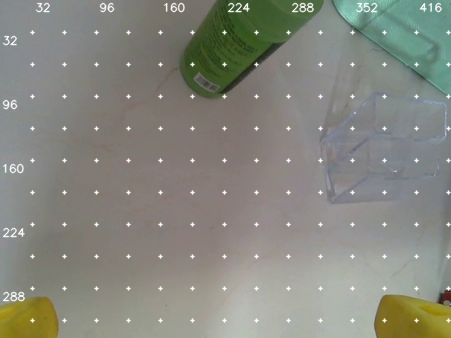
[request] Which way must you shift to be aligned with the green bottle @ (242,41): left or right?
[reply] right
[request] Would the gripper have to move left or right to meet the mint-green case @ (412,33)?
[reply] right
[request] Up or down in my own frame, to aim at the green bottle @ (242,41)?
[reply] up
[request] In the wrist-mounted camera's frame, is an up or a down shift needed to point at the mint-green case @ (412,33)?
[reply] up
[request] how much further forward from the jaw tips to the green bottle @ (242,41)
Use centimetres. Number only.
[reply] 14.1
